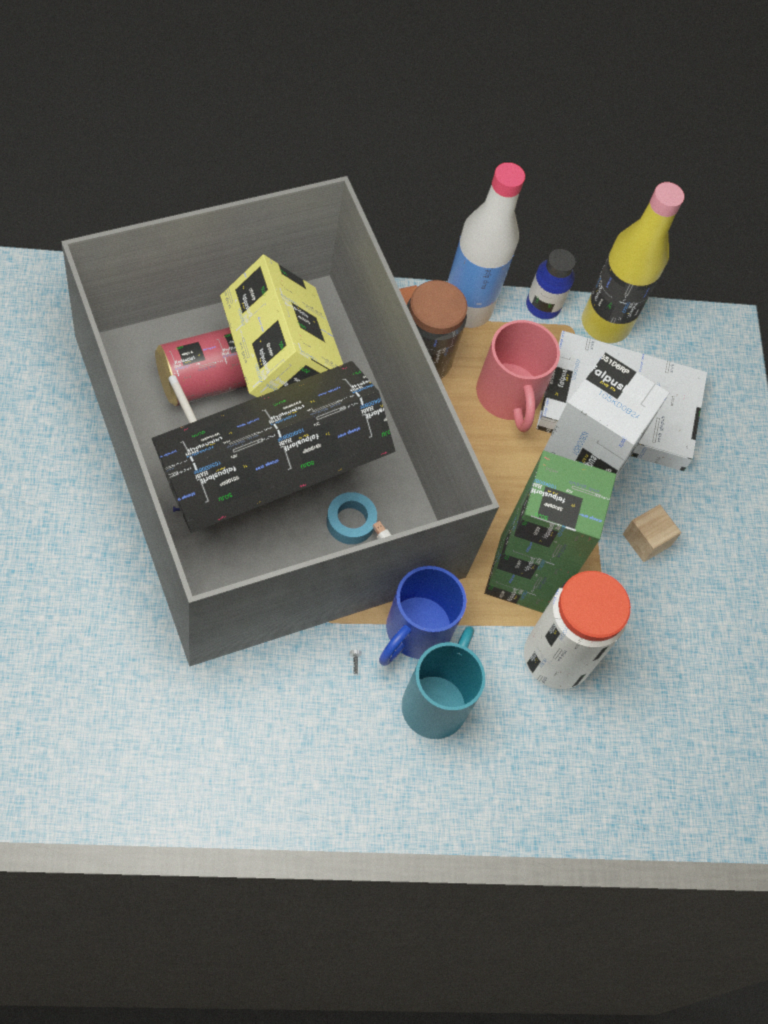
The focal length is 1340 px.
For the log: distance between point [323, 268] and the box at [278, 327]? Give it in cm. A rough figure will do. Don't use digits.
twenty-five centimetres
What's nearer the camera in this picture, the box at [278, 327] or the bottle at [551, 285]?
the box
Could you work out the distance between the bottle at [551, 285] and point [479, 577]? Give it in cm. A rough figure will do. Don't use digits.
thirty-five centimetres
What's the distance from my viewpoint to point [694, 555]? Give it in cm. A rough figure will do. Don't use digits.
one hundred forty-five centimetres
